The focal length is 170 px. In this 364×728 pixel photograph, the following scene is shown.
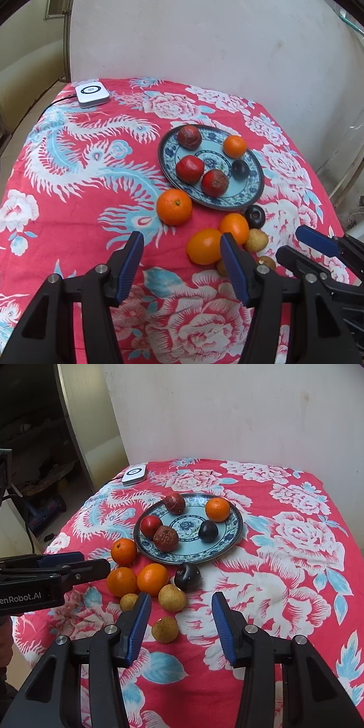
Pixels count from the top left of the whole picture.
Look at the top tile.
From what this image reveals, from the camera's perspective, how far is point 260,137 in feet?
1.073

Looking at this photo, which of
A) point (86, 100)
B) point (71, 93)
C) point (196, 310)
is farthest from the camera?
point (71, 93)

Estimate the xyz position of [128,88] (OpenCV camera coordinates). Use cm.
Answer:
(-11.6, -20.5, 32.3)

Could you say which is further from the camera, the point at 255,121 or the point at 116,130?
the point at 255,121

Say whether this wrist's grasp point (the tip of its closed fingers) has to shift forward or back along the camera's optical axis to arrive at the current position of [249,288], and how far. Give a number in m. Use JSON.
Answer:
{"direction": "back", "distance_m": 0.067}

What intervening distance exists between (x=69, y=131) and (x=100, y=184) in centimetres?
11.9

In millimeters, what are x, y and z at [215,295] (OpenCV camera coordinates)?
(31, 103, 130)

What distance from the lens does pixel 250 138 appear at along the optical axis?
311 millimetres

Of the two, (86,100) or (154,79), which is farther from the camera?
(154,79)

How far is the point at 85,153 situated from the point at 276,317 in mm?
237

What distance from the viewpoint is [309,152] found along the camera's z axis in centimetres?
72.7

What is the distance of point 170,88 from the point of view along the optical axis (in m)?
0.360

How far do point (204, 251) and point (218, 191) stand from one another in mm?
70

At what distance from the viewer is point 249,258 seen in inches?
3.24

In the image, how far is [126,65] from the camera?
32.5 centimetres

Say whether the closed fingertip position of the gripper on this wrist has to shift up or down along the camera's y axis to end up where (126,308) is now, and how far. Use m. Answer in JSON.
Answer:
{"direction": "down", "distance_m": 0.061}

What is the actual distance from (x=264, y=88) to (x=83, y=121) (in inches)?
19.49

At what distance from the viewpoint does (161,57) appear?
12.86 inches

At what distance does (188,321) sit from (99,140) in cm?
23.9

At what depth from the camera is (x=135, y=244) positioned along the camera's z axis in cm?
9.7

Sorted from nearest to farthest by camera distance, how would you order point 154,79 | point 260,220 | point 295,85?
point 260,220 → point 154,79 → point 295,85

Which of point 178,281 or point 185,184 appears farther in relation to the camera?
point 185,184

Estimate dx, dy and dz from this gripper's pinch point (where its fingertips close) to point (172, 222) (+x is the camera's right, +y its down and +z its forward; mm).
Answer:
(-7, -6, 24)

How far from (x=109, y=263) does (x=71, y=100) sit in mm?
328

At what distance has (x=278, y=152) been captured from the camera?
0.311 m

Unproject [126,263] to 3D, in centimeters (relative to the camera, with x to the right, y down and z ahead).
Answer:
(-2.8, 4.1, 7.8)

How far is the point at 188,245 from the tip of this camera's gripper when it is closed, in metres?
0.020
